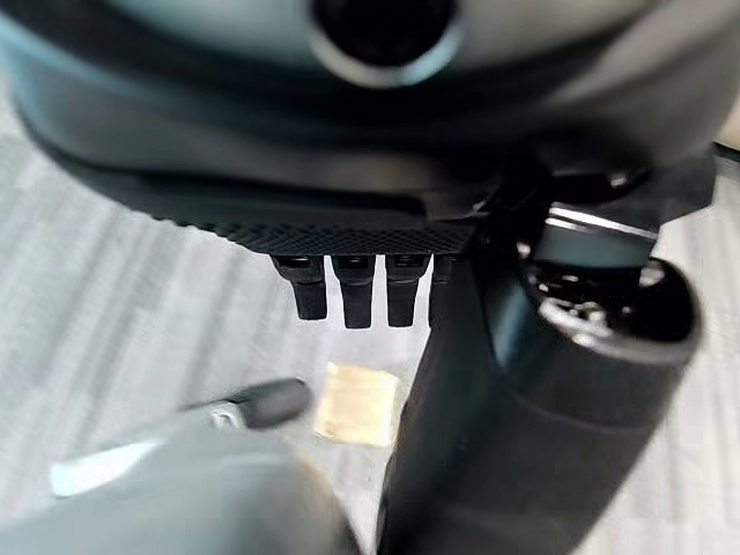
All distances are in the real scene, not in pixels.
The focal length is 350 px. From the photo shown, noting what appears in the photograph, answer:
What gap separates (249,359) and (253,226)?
1.848 feet

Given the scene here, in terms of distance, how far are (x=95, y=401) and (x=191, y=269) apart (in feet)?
0.809

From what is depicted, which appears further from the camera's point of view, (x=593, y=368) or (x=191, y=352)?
(x=191, y=352)

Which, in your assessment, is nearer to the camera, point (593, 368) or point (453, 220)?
point (593, 368)

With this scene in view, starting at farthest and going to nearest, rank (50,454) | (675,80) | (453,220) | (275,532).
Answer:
(50,454), (275,532), (453,220), (675,80)

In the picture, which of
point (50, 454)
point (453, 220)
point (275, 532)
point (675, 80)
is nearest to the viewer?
point (675, 80)

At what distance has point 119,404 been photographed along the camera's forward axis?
0.547m

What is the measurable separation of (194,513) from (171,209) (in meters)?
0.085

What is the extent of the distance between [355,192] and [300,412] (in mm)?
550

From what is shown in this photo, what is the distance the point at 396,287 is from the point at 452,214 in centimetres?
8.1

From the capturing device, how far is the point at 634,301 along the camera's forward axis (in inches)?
2.21

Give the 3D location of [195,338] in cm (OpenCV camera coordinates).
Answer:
(-31.8, 7.8, 58.3)

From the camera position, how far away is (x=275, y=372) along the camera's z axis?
586 millimetres

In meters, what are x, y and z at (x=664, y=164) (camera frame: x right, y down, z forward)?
(0.044, -0.020, 0.056)

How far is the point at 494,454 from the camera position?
0.198ft

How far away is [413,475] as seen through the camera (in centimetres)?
7.6

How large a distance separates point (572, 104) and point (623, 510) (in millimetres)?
822

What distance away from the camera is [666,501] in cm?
65.0

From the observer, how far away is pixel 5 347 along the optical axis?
54.0cm

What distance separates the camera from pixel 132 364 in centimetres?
56.3

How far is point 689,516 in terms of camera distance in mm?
651

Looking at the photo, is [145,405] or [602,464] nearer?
[602,464]

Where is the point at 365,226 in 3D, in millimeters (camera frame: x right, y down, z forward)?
(-4, -13, 72)
